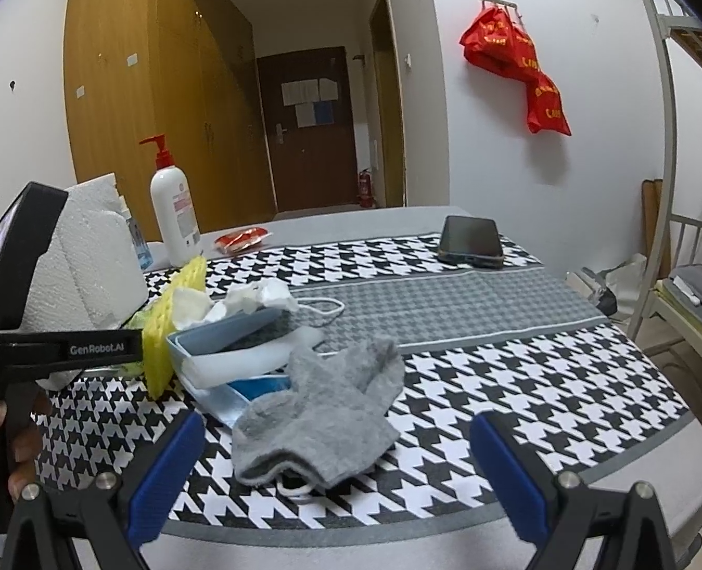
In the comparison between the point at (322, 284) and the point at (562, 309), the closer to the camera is the point at (562, 309).
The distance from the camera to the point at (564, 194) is 1293 millimeters.
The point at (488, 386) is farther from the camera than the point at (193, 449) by 90 millimeters.
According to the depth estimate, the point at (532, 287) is 288 millimeters from the camera.
